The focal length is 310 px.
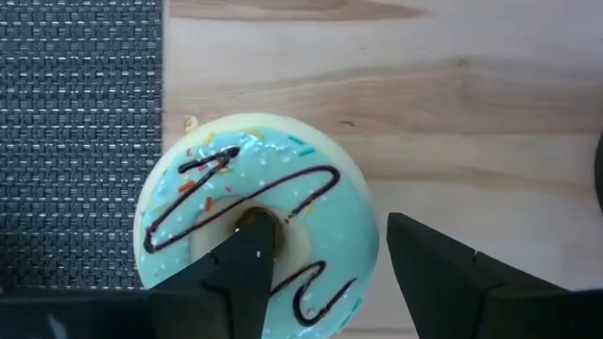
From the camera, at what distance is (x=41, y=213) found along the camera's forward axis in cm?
12.8

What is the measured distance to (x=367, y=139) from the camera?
0.126 meters

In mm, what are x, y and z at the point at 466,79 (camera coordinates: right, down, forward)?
(67, -37, 125)

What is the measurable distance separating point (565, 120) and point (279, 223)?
122mm

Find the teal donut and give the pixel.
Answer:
[315,219]

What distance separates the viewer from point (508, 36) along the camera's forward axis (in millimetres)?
125

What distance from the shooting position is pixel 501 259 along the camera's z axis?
0.406 feet

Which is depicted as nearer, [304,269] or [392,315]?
[304,269]

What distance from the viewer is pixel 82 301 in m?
0.035

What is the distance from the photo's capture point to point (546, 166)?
124mm

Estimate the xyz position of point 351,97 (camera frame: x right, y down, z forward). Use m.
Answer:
(0.020, -0.029, 0.126)

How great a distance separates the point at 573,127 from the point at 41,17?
0.222 m

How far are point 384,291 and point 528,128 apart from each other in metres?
0.088

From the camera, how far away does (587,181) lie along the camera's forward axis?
0.405 feet

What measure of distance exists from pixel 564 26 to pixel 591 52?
15 millimetres

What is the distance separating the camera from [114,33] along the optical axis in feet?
0.422

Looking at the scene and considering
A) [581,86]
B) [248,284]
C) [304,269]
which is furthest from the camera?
[581,86]

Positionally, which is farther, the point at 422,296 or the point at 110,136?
the point at 110,136
